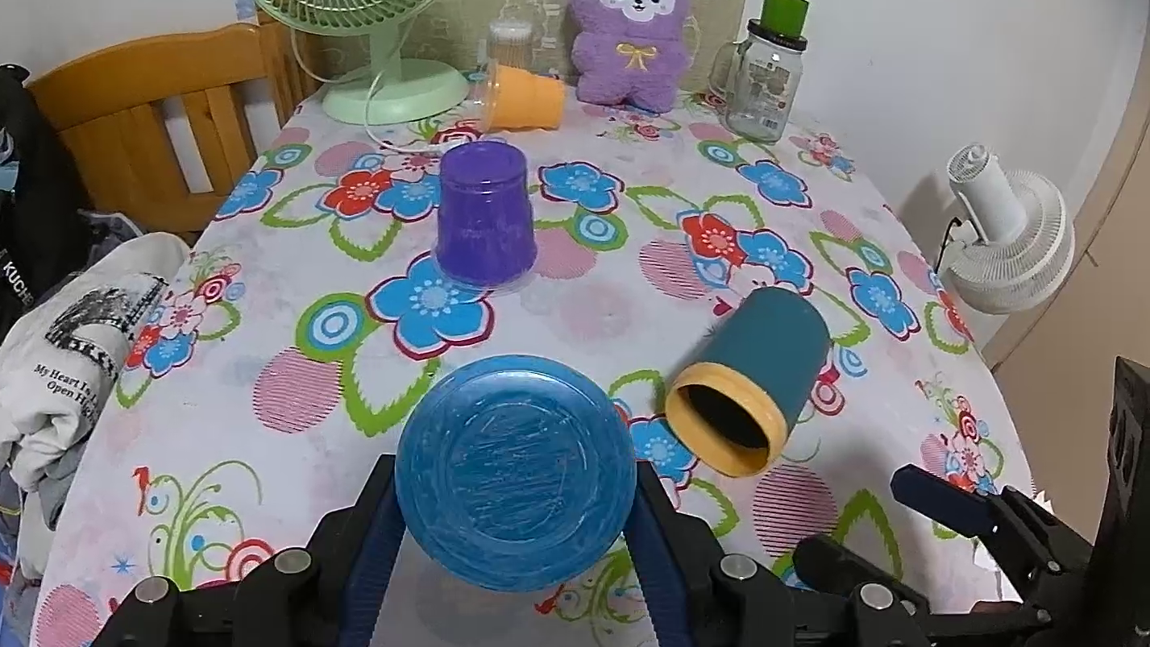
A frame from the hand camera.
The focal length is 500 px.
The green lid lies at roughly 15.3 inches from the camera.
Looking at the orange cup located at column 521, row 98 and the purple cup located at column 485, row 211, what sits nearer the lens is the purple cup.
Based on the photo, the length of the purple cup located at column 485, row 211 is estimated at 3.7 inches.
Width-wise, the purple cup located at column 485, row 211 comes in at 2.3 inches.
